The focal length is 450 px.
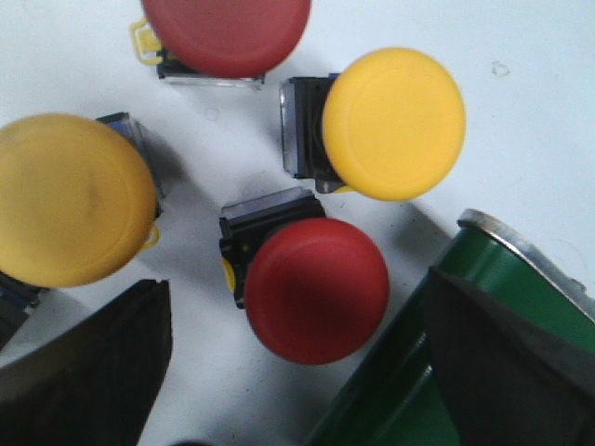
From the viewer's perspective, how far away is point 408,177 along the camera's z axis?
11.6 cm

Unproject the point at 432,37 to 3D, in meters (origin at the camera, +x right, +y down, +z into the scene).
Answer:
(0.057, -0.069, 0.193)

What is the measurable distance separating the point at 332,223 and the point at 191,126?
8.4 cm

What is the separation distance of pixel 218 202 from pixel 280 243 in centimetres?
7.5

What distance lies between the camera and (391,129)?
0.373 feet

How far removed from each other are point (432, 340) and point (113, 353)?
0.075 metres

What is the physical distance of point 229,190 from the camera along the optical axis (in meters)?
0.182

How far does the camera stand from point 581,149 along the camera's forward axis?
0.220 meters

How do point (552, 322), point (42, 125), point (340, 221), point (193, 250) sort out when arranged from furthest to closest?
point (193, 250)
point (552, 322)
point (340, 221)
point (42, 125)

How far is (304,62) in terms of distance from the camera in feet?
0.595

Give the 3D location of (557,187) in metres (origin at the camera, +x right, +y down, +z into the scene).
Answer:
(0.124, -0.007, 0.220)

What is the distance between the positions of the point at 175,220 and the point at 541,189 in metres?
0.168

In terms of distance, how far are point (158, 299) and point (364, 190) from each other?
5.7 cm

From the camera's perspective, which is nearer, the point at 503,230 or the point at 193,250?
the point at 503,230

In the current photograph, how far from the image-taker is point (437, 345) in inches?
4.39

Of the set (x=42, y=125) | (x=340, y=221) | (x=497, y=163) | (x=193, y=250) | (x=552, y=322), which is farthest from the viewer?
(x=497, y=163)

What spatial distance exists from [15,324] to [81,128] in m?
0.077

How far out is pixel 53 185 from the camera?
9.7cm

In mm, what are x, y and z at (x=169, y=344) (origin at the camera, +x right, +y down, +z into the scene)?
(-33, 36, 116)

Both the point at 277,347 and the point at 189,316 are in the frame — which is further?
the point at 189,316

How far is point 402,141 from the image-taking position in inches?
4.51

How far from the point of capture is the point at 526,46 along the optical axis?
8.06 inches

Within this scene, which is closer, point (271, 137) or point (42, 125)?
point (42, 125)
